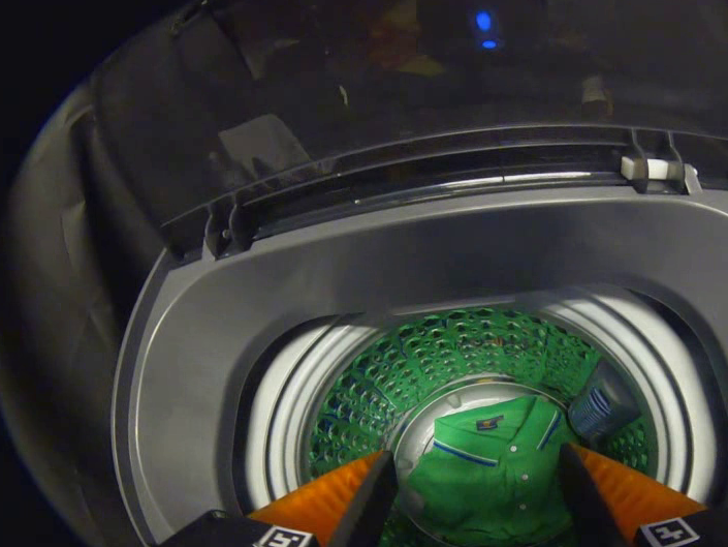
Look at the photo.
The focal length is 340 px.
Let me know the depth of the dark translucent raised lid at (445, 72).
around 12.4 cm

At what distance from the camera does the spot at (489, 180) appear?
around 15.6 cm

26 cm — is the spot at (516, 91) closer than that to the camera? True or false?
true

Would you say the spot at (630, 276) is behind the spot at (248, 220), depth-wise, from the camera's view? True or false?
false

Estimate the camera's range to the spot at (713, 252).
around 9.8 cm

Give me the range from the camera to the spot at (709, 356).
around 10.3 cm

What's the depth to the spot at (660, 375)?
around 13.0 cm

